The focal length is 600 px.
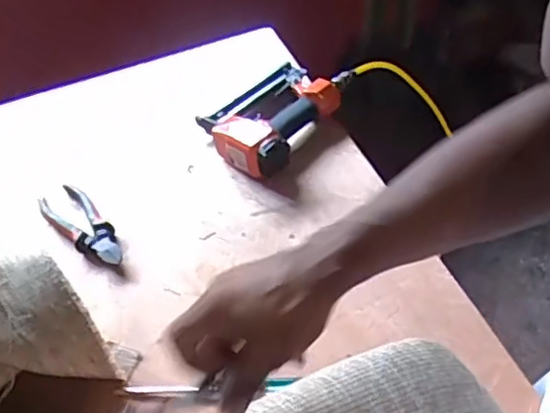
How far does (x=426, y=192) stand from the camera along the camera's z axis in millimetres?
404

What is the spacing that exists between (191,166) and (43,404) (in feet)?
1.242

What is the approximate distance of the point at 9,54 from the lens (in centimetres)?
156.4

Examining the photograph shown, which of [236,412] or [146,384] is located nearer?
[236,412]

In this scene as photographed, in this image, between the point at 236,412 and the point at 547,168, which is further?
the point at 236,412

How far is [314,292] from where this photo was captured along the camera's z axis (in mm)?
403

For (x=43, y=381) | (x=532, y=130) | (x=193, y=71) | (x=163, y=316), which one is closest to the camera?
(x=532, y=130)

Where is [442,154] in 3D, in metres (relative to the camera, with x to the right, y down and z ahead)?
(0.117, -0.036, 0.409)

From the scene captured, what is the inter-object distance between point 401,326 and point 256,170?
0.973 feet

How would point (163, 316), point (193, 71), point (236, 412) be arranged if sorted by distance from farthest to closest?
point (193, 71) > point (163, 316) > point (236, 412)

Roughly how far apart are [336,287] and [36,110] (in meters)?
0.697

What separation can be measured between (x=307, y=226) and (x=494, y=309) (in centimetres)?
84.6

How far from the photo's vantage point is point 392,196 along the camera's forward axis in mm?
414

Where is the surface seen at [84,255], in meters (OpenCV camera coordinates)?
(-0.233, 0.063, 0.817)

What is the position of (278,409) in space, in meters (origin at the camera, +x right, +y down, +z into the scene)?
(0.004, 0.162, 0.480)

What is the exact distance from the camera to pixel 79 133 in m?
0.946

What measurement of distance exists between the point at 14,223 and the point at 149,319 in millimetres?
225

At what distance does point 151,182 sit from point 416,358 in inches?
19.96

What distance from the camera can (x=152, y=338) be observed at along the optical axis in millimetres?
762

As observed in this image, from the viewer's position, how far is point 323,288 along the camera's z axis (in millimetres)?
404

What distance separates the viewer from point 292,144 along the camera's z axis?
885 mm

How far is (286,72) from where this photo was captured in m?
0.983
